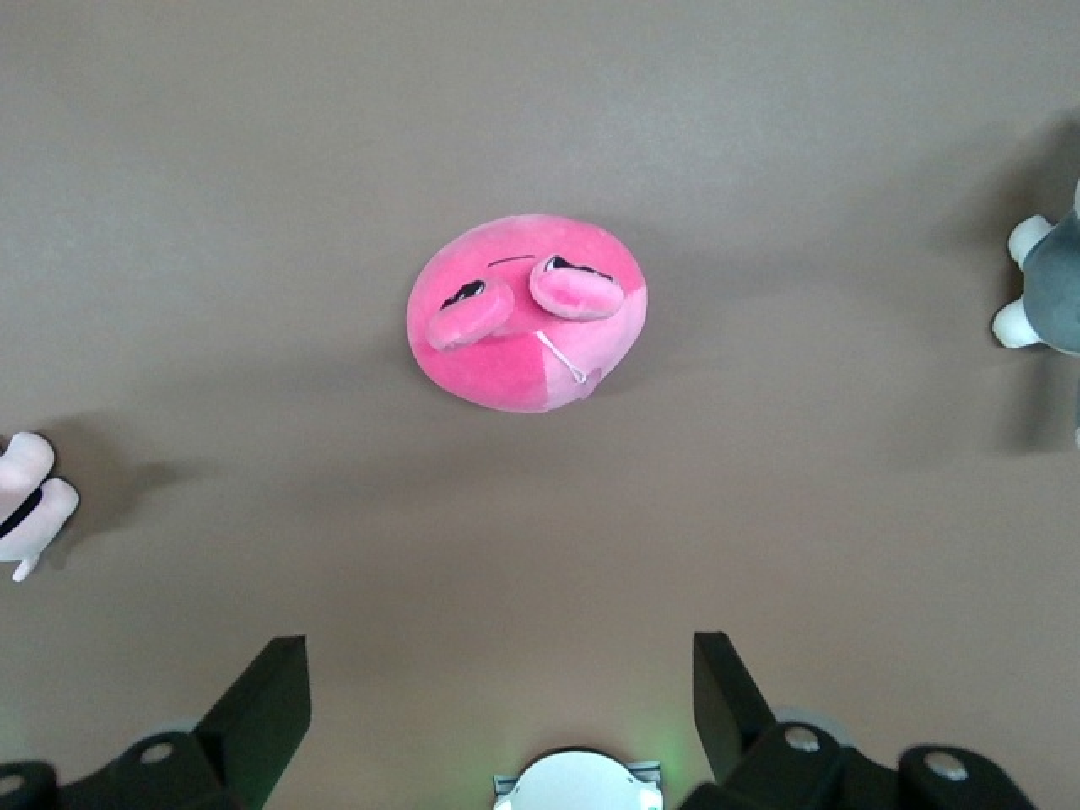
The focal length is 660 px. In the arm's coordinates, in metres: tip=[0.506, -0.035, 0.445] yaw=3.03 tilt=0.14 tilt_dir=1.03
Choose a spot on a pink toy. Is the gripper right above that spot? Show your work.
Pink toy: at (527, 311)
Where the gripper would land: (551, 379)
Gap right in the picture ≈ -0.015 m
Gap up in the picture ≈ 0.053 m
Picture right, in the arm's axes = (cos(yaw), sin(yaw)) = (cos(3.03), sin(3.03)) = (-0.994, 0.111)
Picture up, in the arm's axes = (-sin(yaw), cos(yaw)) = (-0.111, -0.994)
Move = gap right · picture right + gap up · picture up = -0.015 · (-0.994, 0.111) + 0.053 · (-0.111, -0.994) = (0.009, -0.054) m
Target = tip + move = (0.506, -0.035) + (0.009, -0.054) = (0.515, -0.089) m
Distance to move = √(0.009² + (-0.054)²) = 0.055 m
Lined up (within 0.02 m)? 0.055 ≥ 0.02, so no
